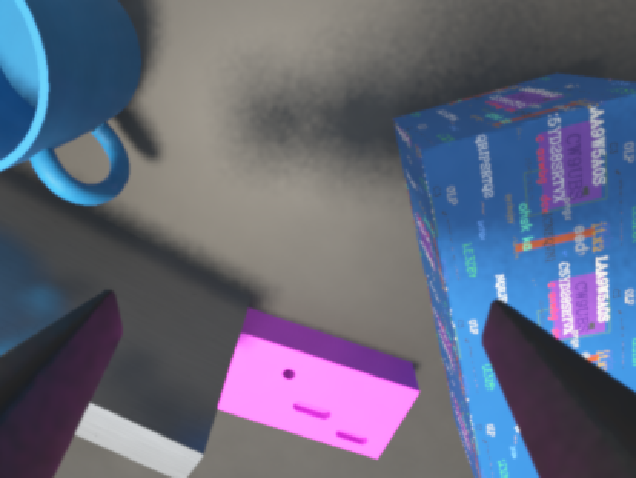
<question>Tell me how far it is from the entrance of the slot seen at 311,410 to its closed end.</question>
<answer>Approximately 0.6 cm.</answer>
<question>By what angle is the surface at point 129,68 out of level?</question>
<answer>Approximately 84°.</answer>
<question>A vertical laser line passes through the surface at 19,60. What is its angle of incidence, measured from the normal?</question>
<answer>Approximately 0°.</answer>
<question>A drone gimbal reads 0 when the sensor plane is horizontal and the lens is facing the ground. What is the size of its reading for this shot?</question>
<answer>Approximately 25°.</answer>
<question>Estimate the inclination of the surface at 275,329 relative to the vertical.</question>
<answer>Approximately 0°.</answer>
